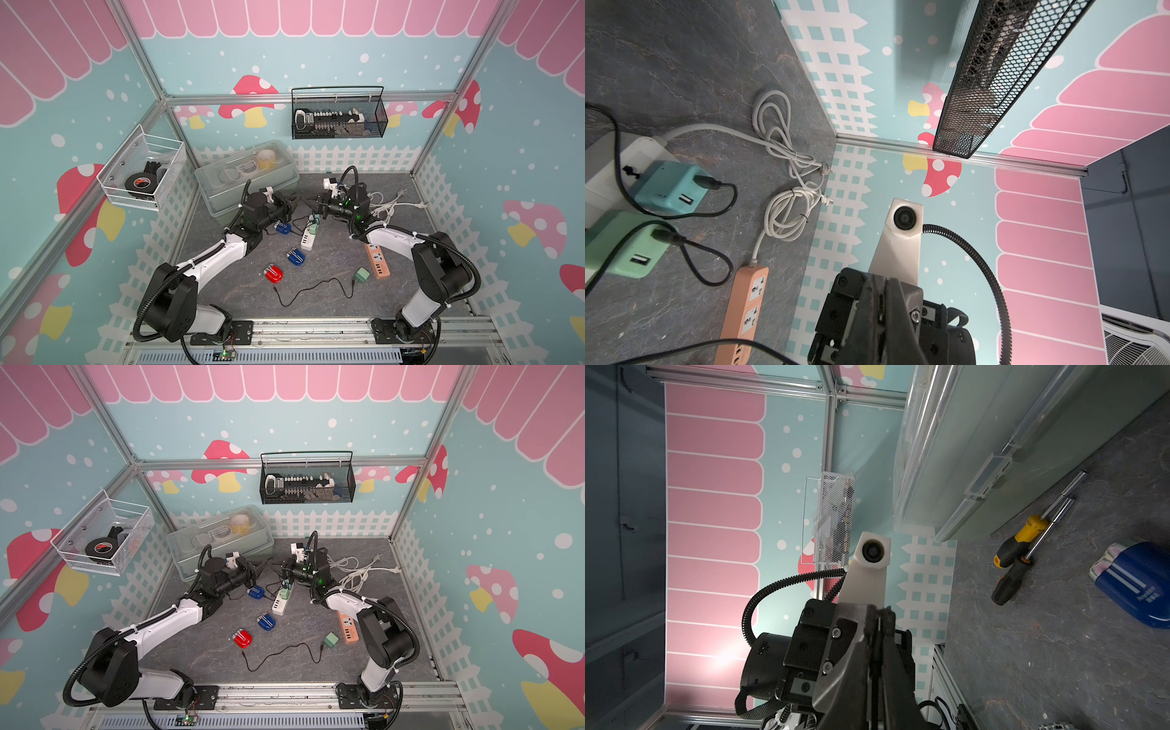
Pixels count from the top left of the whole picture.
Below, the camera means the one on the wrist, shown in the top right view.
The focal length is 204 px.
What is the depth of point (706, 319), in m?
0.31
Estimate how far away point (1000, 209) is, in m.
0.74
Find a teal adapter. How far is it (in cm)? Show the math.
Location: (670, 186)
Endpoints: (666, 212), (674, 162)
Apparent size = sqrt((674 - 666)**2 + (212 - 162)**2) = 51 px
True size ~ 4.4 cm
Distance from the camera = focal length * true size / apparent size = 204 * 4.4 / 51 = 17.6 cm
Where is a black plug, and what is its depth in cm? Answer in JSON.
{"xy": [703, 181], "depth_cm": 18.7}
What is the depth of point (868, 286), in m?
0.09
